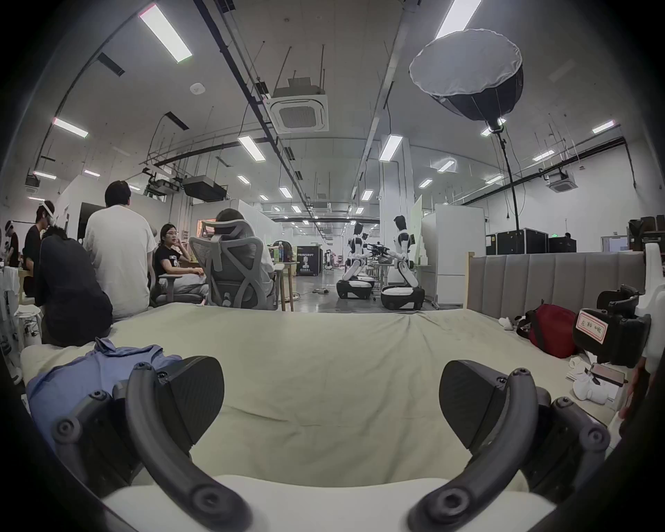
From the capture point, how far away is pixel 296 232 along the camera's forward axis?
756.6 cm

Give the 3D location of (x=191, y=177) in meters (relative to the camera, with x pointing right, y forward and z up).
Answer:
(-4.762, 5.068, 2.996)

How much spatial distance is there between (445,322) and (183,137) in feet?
26.111

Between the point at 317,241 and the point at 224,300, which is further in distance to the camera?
the point at 317,241

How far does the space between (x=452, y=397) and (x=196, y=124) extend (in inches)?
280.44

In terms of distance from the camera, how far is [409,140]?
5319 mm

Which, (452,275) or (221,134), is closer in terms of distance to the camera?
(452,275)

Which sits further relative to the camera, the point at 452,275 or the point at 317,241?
the point at 317,241

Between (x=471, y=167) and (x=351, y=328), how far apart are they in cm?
837.7

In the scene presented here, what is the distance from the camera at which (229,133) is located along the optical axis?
454.1 cm

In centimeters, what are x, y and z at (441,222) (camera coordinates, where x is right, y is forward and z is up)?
(181.0, 292.8, 73.8)

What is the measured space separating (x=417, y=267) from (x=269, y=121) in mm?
4340

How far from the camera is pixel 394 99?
3.596 metres

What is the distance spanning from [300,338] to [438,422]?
1.828 feet

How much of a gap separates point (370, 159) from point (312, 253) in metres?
4.014

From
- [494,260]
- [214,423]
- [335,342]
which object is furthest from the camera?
[494,260]

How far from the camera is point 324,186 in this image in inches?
301.38

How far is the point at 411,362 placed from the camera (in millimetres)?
512

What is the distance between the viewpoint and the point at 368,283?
4.103m

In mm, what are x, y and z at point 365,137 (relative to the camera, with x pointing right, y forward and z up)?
(1029, 5326, 4075)

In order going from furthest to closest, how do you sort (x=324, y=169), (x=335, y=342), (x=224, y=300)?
1. (x=324, y=169)
2. (x=224, y=300)
3. (x=335, y=342)

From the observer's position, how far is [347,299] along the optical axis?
3852 millimetres

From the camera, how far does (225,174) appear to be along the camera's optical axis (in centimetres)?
621.8
